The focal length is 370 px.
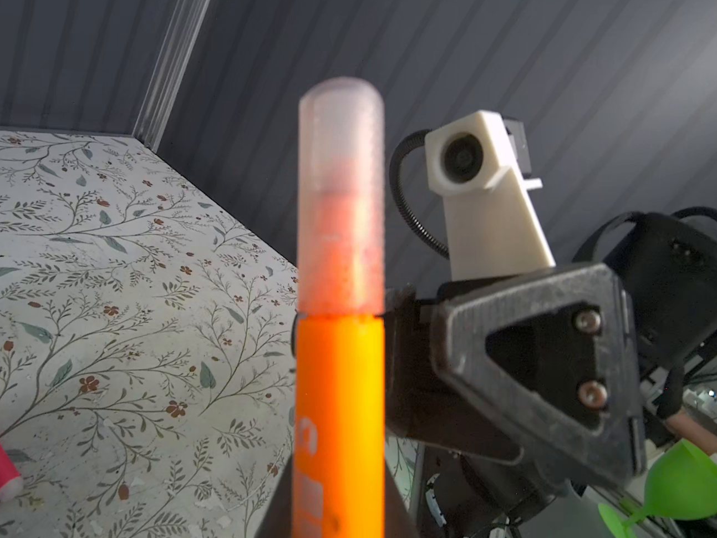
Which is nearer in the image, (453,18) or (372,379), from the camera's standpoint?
(372,379)

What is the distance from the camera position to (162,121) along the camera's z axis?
75.4cm

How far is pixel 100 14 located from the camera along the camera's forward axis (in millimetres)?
549

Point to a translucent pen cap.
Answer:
[339,204]

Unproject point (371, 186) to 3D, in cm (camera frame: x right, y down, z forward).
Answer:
(0.2, -1.3, 6.4)

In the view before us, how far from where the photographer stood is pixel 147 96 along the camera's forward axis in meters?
0.719

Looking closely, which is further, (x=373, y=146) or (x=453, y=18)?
(x=453, y=18)

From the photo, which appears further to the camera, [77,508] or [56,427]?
[56,427]

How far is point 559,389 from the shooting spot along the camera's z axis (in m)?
0.127

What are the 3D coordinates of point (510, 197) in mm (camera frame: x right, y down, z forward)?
(65, -29, 167)

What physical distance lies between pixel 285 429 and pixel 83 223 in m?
0.343

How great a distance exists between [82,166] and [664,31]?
84.9 cm

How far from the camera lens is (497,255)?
6.76 inches

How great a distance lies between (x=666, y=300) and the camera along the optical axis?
189 mm

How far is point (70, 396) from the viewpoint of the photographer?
11.47 inches

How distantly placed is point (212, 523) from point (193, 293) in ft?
0.850

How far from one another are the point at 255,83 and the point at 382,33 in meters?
0.248

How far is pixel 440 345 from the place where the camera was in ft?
0.307
